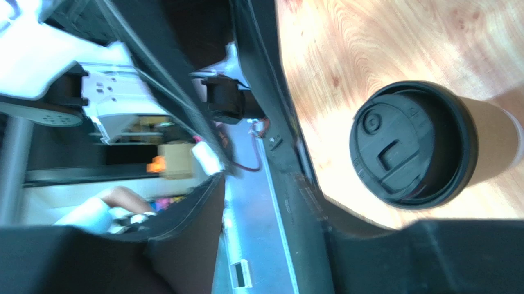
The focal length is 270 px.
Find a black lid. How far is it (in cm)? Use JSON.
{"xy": [414, 144], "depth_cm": 15.8}
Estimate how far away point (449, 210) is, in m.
0.241
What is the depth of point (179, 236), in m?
0.062
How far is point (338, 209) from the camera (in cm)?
9.0
